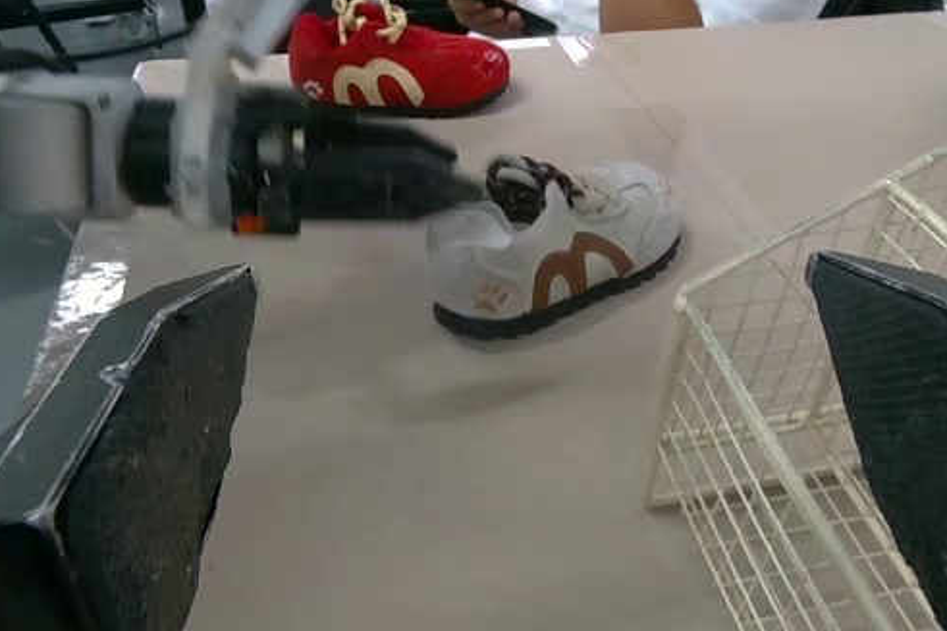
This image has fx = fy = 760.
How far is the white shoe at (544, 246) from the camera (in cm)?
36.9
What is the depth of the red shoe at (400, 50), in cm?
55.2
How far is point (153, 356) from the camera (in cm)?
7.2
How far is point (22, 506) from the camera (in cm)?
5.6
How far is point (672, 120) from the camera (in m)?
0.53
